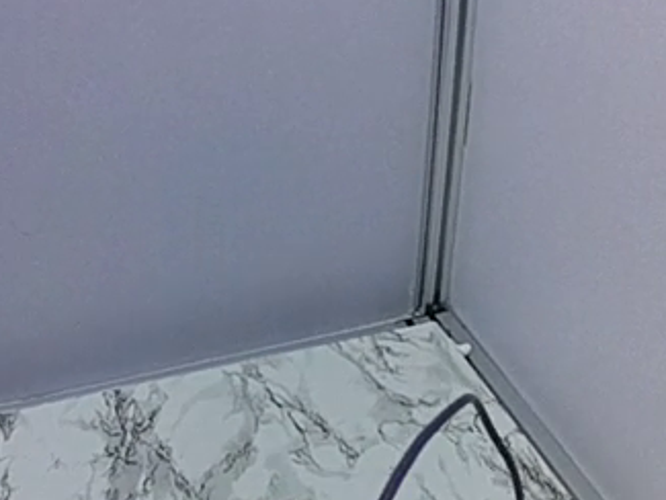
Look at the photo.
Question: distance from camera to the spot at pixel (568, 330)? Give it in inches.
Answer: 23.6 in

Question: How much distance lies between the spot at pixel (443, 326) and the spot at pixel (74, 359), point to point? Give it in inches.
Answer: 16.2 in

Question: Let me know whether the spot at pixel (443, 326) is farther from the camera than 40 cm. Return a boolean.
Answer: true

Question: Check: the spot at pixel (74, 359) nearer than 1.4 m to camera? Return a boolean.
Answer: true

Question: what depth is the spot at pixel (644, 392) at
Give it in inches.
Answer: 20.0 in

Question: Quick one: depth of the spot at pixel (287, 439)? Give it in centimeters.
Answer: 62.2 cm

